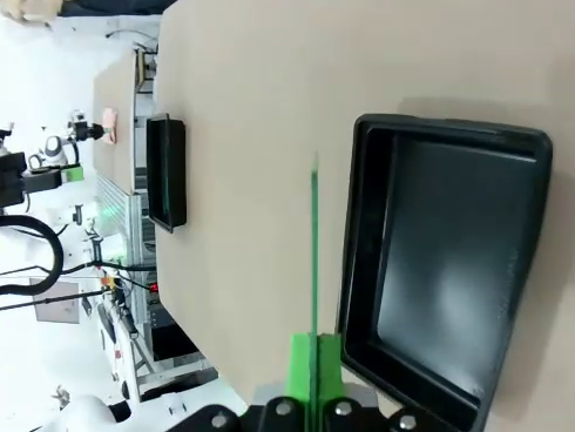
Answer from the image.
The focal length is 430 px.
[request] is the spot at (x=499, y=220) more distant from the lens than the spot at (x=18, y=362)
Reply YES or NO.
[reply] NO
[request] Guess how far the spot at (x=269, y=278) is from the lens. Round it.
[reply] 18 inches
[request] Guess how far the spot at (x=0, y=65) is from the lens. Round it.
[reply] 97 inches
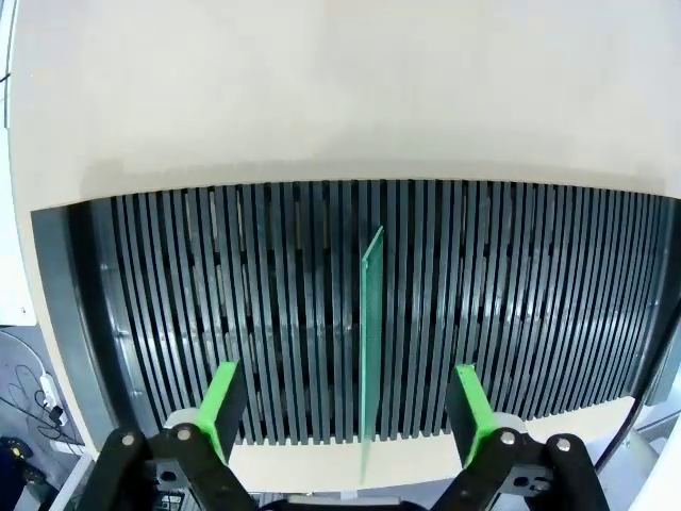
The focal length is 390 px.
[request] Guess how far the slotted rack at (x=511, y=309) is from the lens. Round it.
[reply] 9 inches
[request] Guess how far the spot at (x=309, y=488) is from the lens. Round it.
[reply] 11 inches
